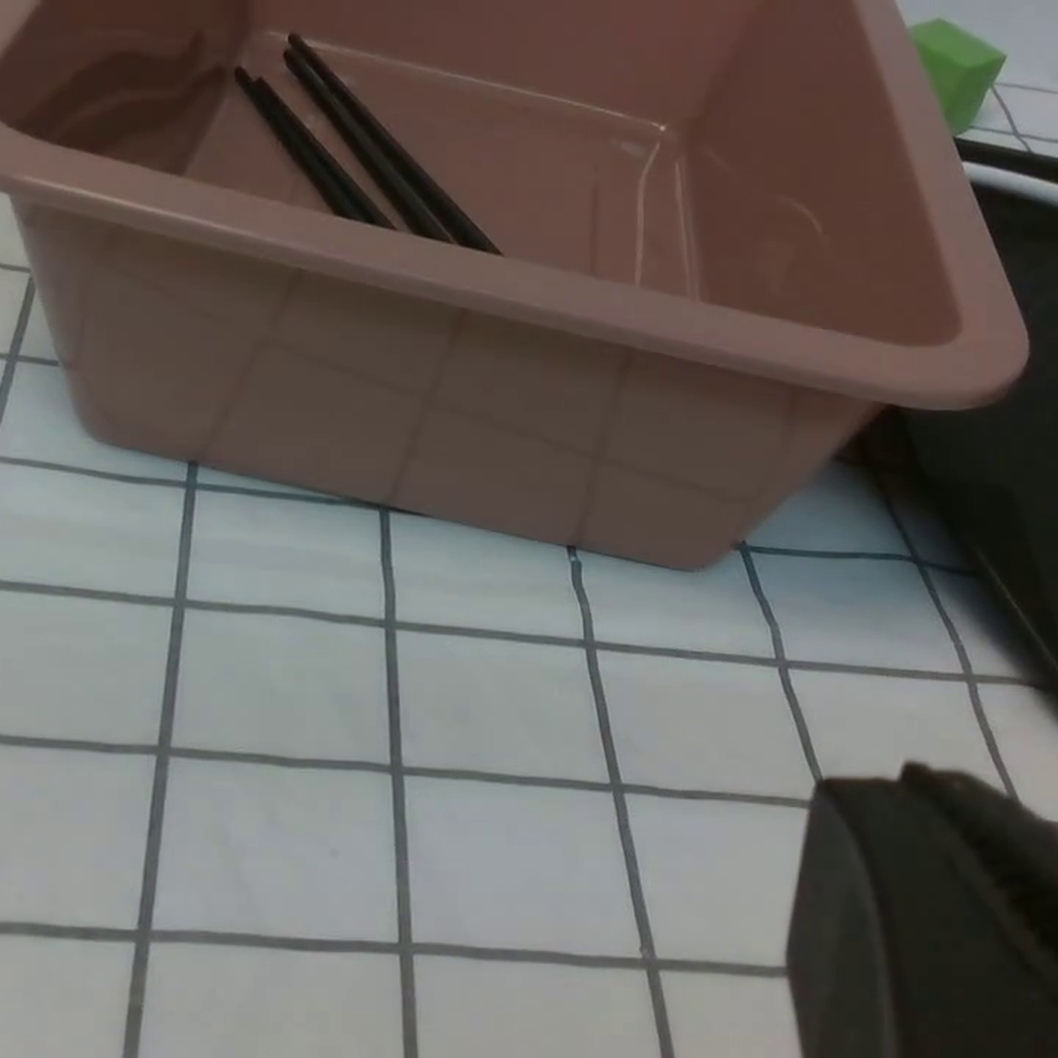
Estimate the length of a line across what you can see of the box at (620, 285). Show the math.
True span ≈ 20.3 cm
Opposite edges: (37, 285), (1008, 285)
Span in the image = 1008 − 37 = 971 px
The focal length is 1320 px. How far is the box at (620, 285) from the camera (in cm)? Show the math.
Distance = focal length × true span ÷ span in the image = 1320 × 20.3 ÷ 971 = 27.6 cm
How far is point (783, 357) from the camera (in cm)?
24.8
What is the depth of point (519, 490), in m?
0.307
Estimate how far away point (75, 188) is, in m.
0.238
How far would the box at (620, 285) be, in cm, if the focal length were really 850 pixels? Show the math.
Distance = focal length × true span ÷ span in the image = 850 × 20.3 ÷ 971 = 17.8 cm
